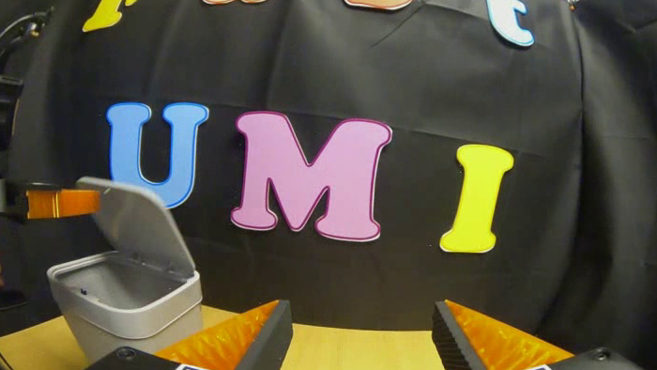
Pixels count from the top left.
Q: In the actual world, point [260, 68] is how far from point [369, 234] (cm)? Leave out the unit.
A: 52.7
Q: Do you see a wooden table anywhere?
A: yes
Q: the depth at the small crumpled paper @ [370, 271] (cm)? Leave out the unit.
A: can't see any small crumpled paper
